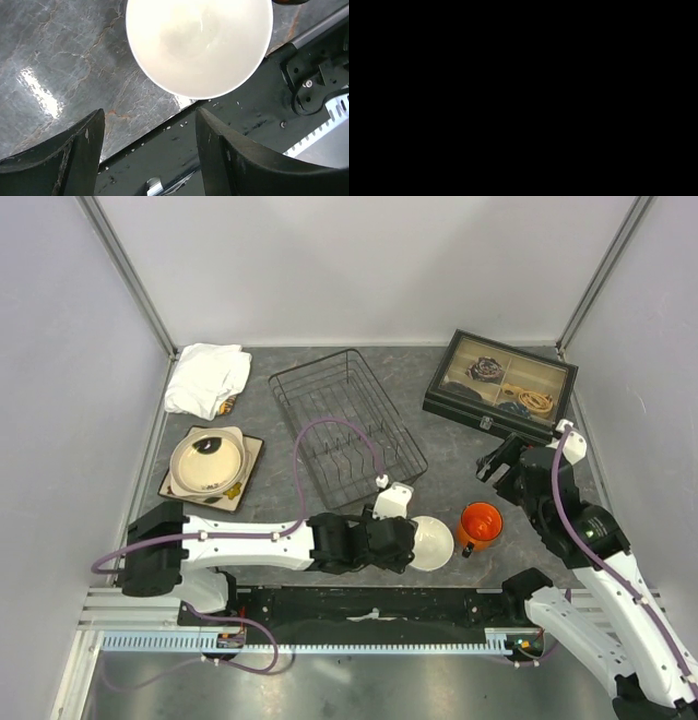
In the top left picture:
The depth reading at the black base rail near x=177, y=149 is 27 cm.
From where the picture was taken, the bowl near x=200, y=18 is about 24 cm away.
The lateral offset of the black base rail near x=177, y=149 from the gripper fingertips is 3 cm to the right.
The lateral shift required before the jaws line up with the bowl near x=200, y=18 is 5 cm to the right.
